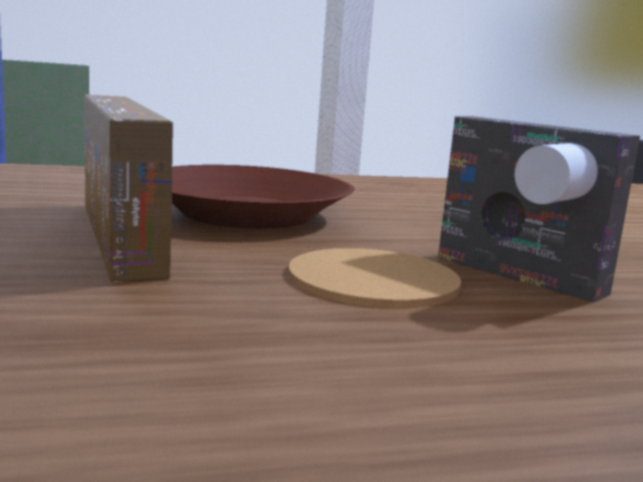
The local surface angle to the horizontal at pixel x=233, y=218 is 41 degrees.
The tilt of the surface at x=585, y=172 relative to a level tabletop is 80 degrees.
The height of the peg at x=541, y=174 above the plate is 1.2 inches.
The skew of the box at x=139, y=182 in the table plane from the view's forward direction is 23 degrees.
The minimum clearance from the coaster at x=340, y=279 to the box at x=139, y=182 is 2.2 inches.
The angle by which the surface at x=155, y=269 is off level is 90 degrees.
